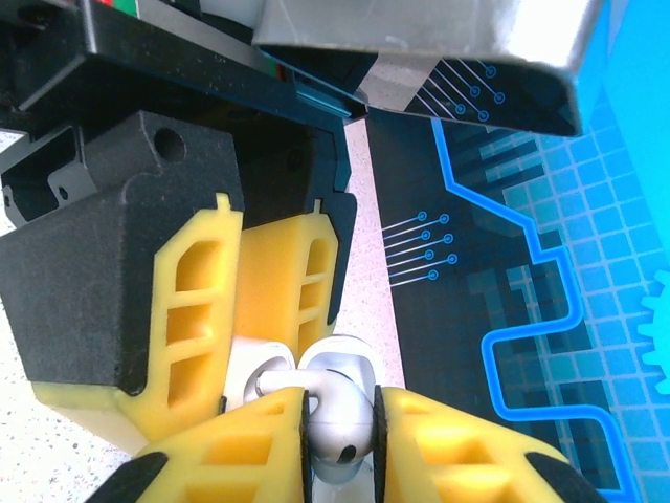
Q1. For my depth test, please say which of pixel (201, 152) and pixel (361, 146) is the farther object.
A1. Pixel (361, 146) is more distant.

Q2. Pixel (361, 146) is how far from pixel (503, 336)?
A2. About 0.444 m.

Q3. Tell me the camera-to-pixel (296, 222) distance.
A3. About 0.102 m.

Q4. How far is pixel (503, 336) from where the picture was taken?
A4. Somewhere near 0.626 m.

